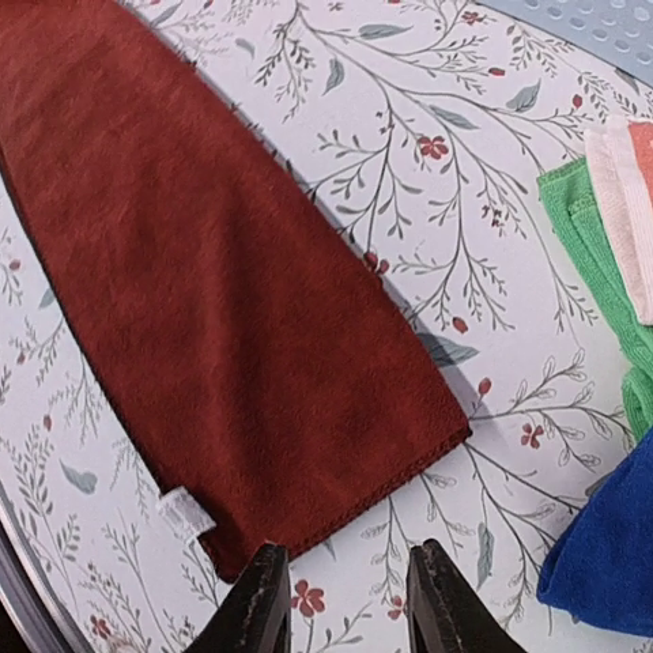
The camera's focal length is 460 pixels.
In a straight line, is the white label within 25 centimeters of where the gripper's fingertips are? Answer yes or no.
Yes.

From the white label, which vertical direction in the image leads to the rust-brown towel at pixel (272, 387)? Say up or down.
up

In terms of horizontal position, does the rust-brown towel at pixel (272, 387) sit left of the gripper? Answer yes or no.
Yes.

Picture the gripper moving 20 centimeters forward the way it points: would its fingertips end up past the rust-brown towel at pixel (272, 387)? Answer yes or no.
Yes.

